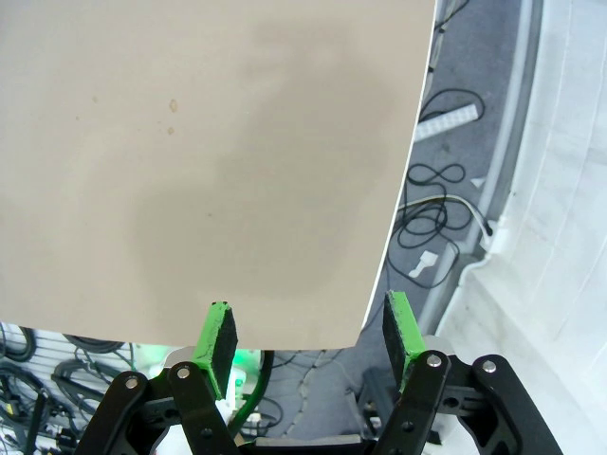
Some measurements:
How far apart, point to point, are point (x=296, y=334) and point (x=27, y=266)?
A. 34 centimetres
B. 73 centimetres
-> A
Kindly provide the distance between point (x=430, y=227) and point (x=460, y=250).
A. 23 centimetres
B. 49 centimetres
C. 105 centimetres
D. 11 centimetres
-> A
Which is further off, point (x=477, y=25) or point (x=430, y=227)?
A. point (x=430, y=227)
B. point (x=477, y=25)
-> A
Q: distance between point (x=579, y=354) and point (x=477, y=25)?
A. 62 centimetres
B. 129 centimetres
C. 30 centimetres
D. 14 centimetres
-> B
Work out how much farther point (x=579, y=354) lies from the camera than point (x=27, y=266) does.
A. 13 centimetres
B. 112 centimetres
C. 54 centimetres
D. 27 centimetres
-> C
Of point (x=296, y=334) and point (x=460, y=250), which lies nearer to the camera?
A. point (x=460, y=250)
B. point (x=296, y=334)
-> B
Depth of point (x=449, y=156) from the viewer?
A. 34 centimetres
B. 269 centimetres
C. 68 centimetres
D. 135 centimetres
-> D
